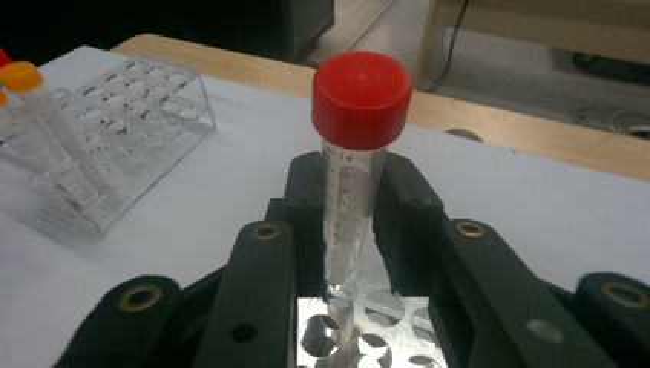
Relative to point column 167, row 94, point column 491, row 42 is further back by 1723mm.
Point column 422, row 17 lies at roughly 2289mm from the camera.
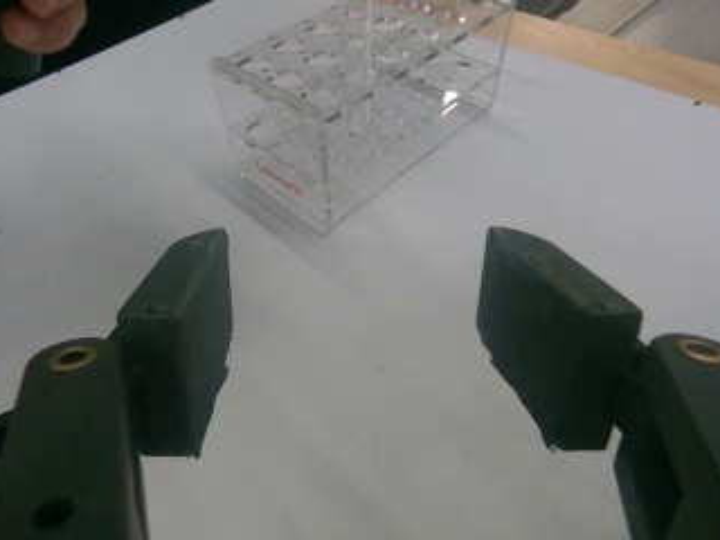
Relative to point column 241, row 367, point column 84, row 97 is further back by 142mm.
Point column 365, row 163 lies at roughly 253mm from the camera.
